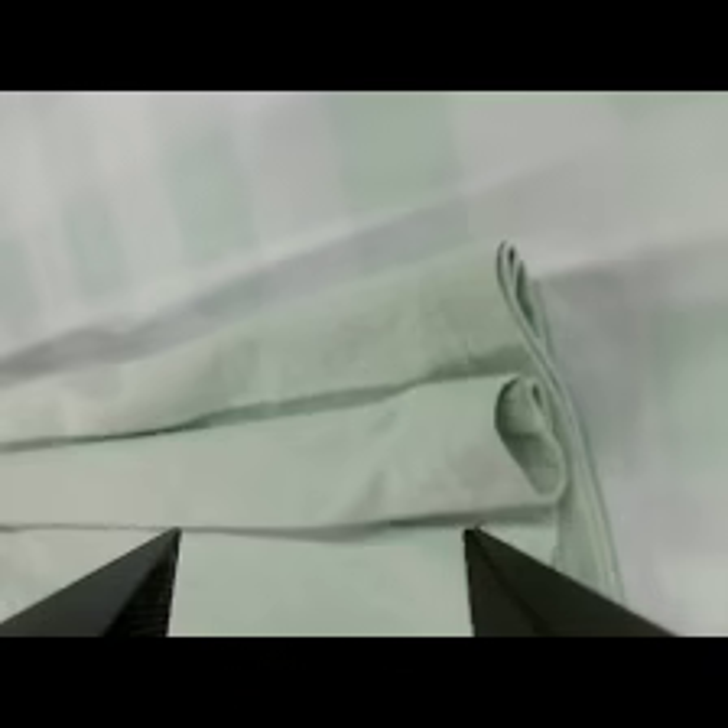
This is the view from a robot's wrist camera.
Report the depth value at pixel (x=170, y=121).
A. 492 mm
B. 145 mm
C. 267 mm
C
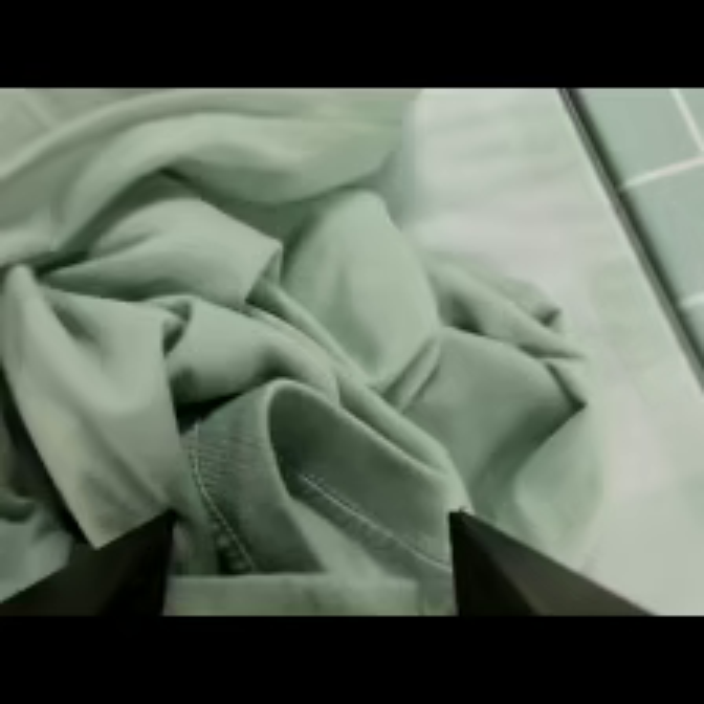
Report the depth value at pixel (x=64, y=589).
A. 83 mm
B. 242 mm
C. 48 mm
D. 141 mm
D
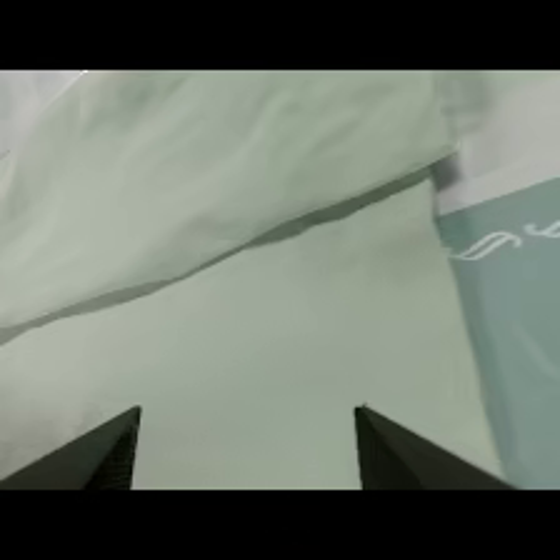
Report the depth value at pixel (x=191, y=266).
A. 541 mm
B. 795 mm
C. 368 mm
C
